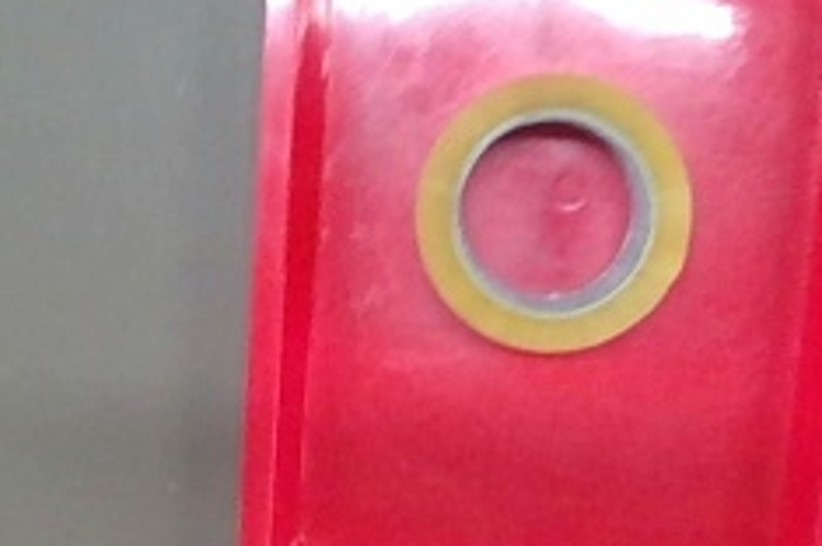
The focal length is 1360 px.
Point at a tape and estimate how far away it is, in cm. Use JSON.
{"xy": [564, 323], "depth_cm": 59.0}
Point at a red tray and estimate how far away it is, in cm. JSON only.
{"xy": [676, 33], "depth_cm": 57.6}
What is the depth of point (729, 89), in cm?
58.0
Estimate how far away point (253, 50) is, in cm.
58.4
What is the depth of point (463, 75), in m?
0.58
